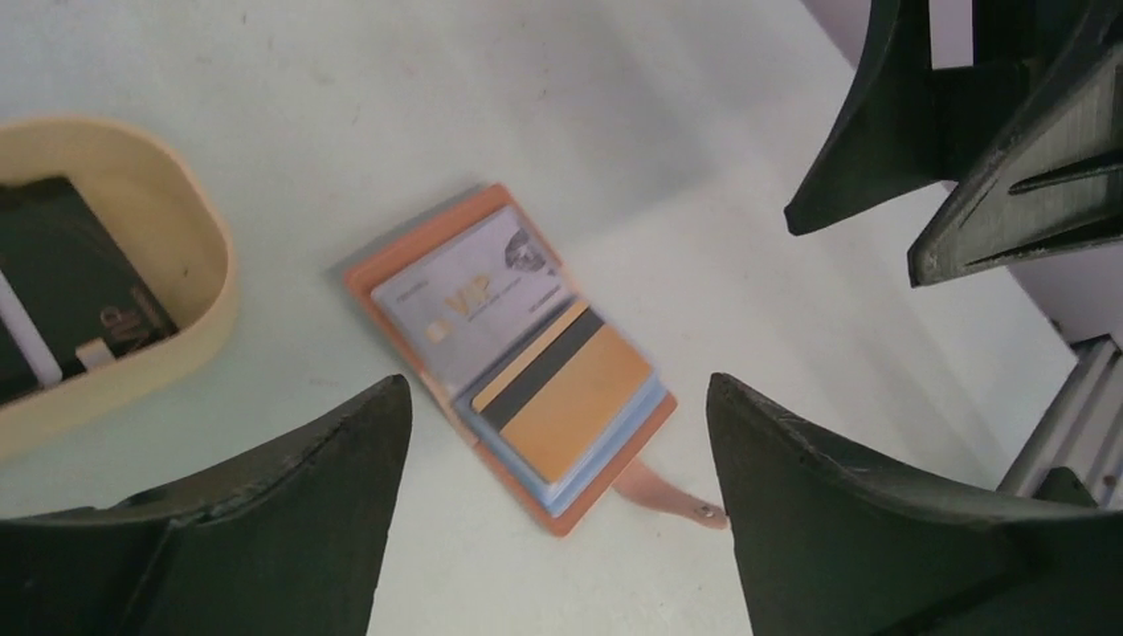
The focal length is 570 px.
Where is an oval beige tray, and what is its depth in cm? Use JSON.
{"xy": [134, 179], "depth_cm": 23.4}
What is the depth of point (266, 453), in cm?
9.3
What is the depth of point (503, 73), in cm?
36.8
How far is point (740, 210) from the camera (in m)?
0.410
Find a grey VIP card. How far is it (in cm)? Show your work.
Position in the image: (465, 301)
Edges: (440, 249), (513, 343)
Apparent size = √((513 − 440)² + (343 − 249)²) = 119 px
Physical size ≈ 5.8 cm
Distance from the camera = focal length × physical size / apparent size = 570 × 5.8 / 119 = 27.8 cm
